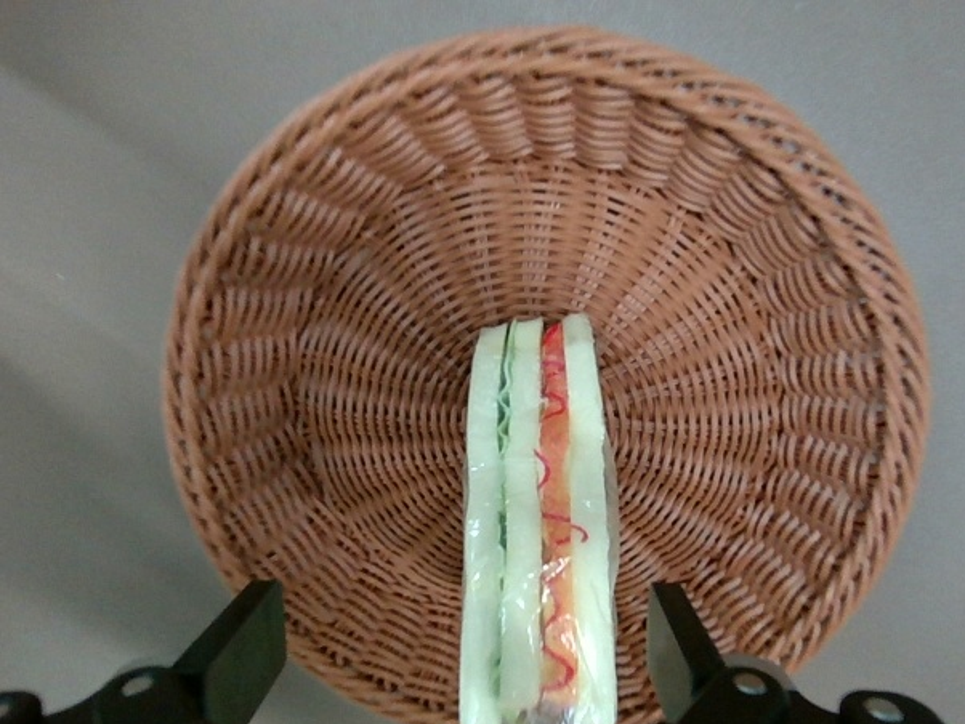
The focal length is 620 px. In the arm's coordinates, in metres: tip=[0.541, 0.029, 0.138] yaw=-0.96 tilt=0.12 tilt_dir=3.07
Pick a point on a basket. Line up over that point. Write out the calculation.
Basket: pixel (492, 176)
Where the gripper would land: (493, 500)
Offset right in the image ~ -0.005 m
Offset up in the image ~ 0.112 m
Image right, in the arm's axes = (cos(yaw), sin(yaw)) = (cos(-0.96), sin(-0.96)) = (0.574, -0.819)
Image up, in the arm's axes = (-sin(yaw), cos(yaw)) = (0.819, 0.574)
Move = offset right * image right + offset up * image up = -0.005 * (0.574, -0.819) + 0.112 * (0.819, 0.574) = (0.089, 0.068) m
Target = tip + move = (0.541, 0.029) + (0.089, 0.068) = (0.630, 0.097) m
Length of the move = sqrt(0.089**2 + 0.068**2) = 0.112 m
Lined up to begin with (within 0.02 m)? 0.112 >= 0.02, so no
